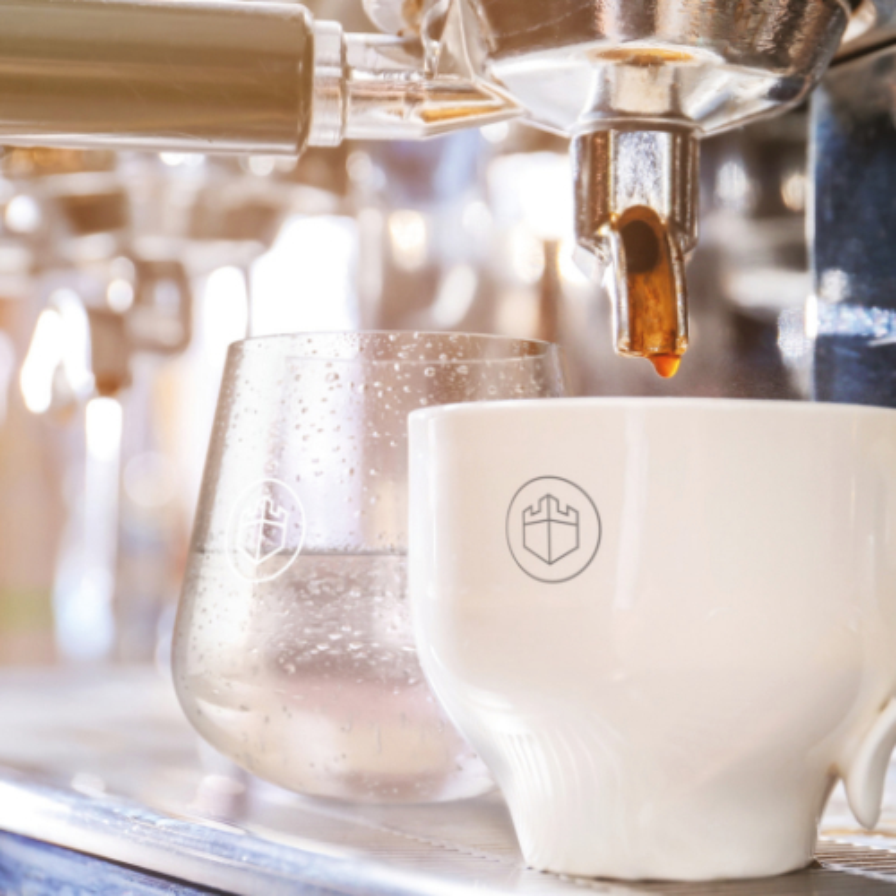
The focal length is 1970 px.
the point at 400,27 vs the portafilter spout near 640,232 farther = the point at 400,27
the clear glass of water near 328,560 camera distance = 14.4 in
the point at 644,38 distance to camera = 13.2 in
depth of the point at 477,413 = 12.1 in
